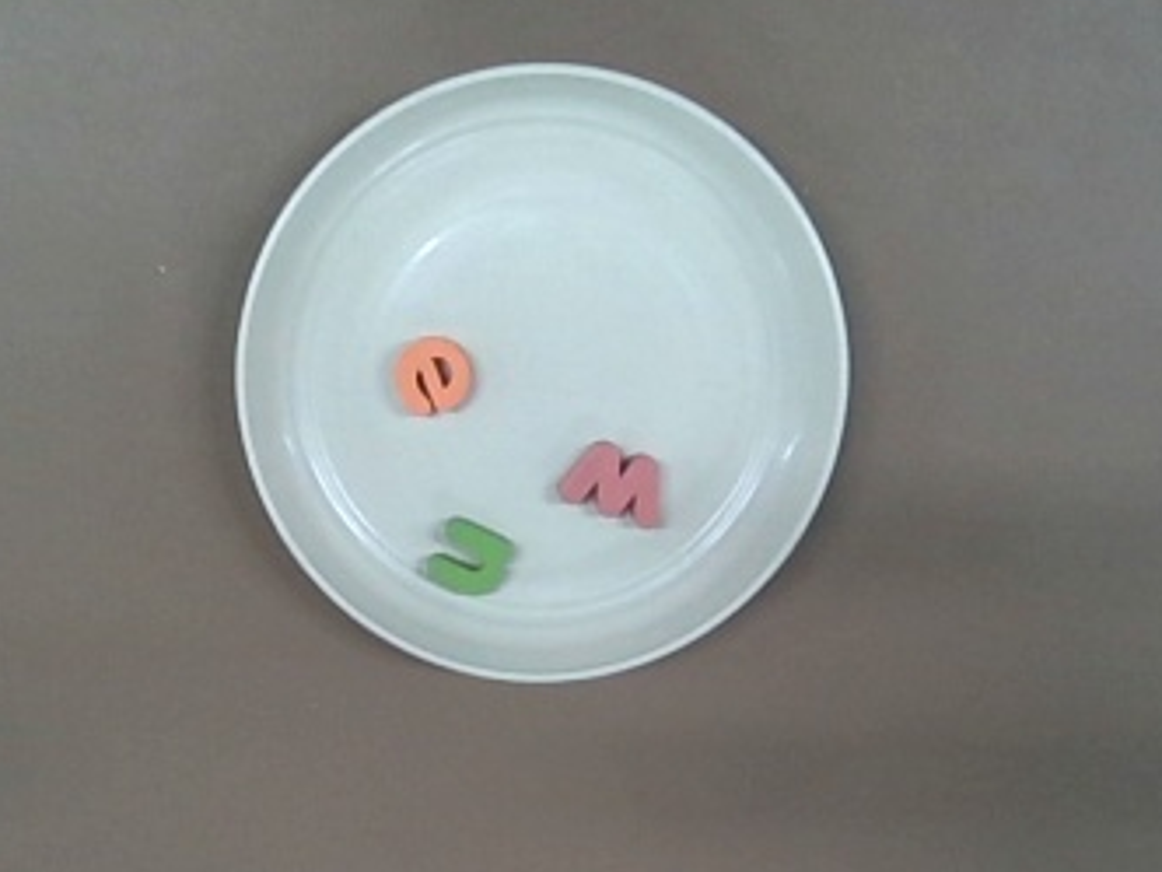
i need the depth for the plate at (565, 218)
17.5 in
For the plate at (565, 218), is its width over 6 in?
yes
